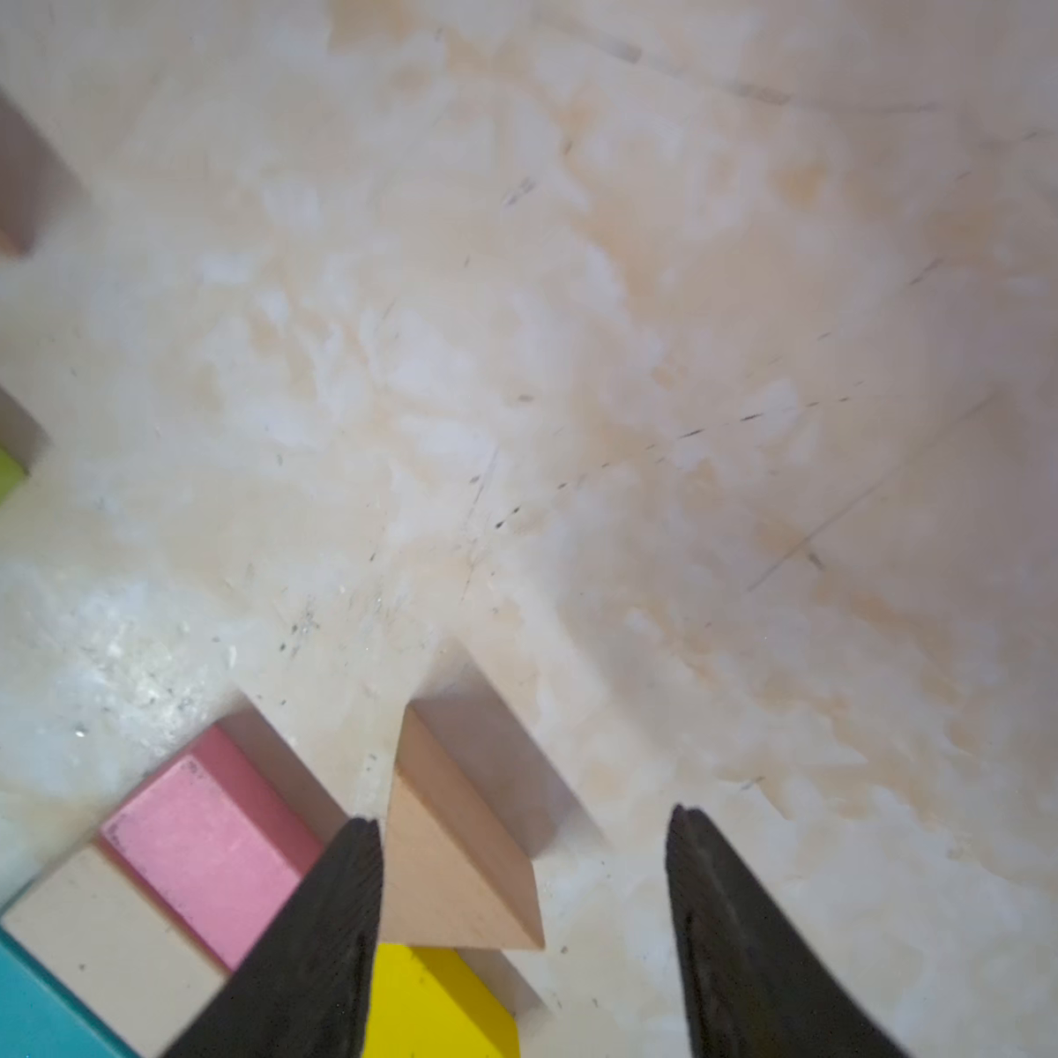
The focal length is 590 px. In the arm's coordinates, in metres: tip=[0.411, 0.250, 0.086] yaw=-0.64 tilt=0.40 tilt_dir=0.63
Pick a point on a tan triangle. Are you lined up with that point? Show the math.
Tan triangle: at (455, 860)
Where the gripper would land: (493, 684)
Offset right in the picture ≈ -0.011 m
Offset up in the picture ≈ -0.028 m
Picture right, in the arm's axes = (cos(yaw), sin(yaw)) = (cos(-0.64), sin(-0.64)) = (0.802, -0.597)
Picture up, in the arm's axes = (-sin(yaw), cos(yaw)) = (0.597, 0.802)
Move = offset right * picture right + offset up * picture up = -0.011 * (0.802, -0.597) + (-0.028) * (0.597, 0.802) = (-0.026, -0.016) m
Goal = tip + move = (0.411, 0.250) + (-0.026, -0.016) = (0.385, 0.234) m
Distance to move = sqrt((-0.026)^2 + (-0.016)^2) = 0.031 m
Lined up (within 0.02 m)? 0.031 >= 0.02, so no
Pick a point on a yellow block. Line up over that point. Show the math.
Yellow block: at (429, 1004)
Where the gripper would land: (493, 684)
Offset right in the picture ≈ -0.018 m
Offset up in the picture ≈ -0.078 m
Picture right, in the arm's axes = (cos(yaw), sin(yaw)) = (cos(-0.64), sin(-0.64)) = (0.802, -0.597)
Picture up, in the arm's axes = (-sin(yaw), cos(yaw)) = (0.597, 0.802)
Move = offset right * picture right + offset up * picture up = -0.018 * (0.802, -0.597) + (-0.078) * (0.597, 0.802) = (-0.061, -0.052) m
Goal = tip + move = (0.411, 0.250) + (-0.061, -0.052) = (0.350, 0.198) m
Distance to move = sqrt((-0.061)^2 + (-0.052)^2) = 0.080 m
Lined up already (within 0.02 m)? 0.080 >= 0.02, so no
